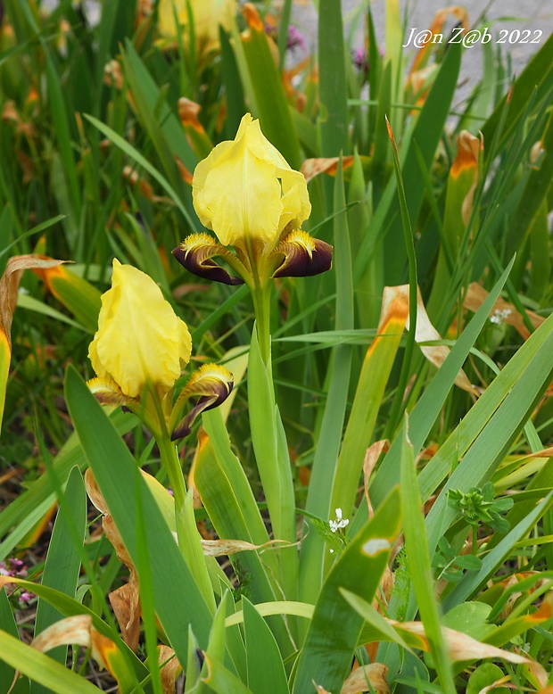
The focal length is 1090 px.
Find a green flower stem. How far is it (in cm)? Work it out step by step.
Position in the image: (272, 443)
Edges: (256, 283), (293, 631)
Apparent size = √((293 - 256)² + (631 - 283)²) = 350 px
Real size ≈ 13.8 cm
Distance from the camera = focal length · real size / apparent size = 1090 · 13.8 / 350 = 43.0 cm
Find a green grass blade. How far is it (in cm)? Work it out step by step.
Position in the image: (332, 408)
Edges: (310, 601), (339, 169)
Apparent size = √((339 - 310)² + (601 - 169)²) = 433 px
Real size ≈ 18.7 cm
Distance from the camera = focal length · real size / apparent size = 1090 · 18.7 / 433 = 47.1 cm
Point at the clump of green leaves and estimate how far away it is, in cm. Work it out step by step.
Position in the image: (482, 507)
Edges: (449, 493), (509, 524)
Apparent size = √((509 - 449)² + (524 - 493)²) = 68 px
Real size ≈ 2.5 cm
Distance from the camera = focal length · real size / apparent size = 1090 · 2.5 / 68 = 40.1 cm
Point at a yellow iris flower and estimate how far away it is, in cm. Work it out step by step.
Position in the image: (149, 356)
Edges: (113, 261), (188, 433)
Apparent size = √((188 - 113)² + (433 - 261)²) = 188 px
Real size ≈ 6.2 cm
Distance from the camera = focal length · real size / apparent size = 1090 · 6.2 / 188 = 35.9 cm
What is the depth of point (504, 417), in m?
0.420
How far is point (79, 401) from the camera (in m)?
0.345
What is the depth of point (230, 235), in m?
0.399
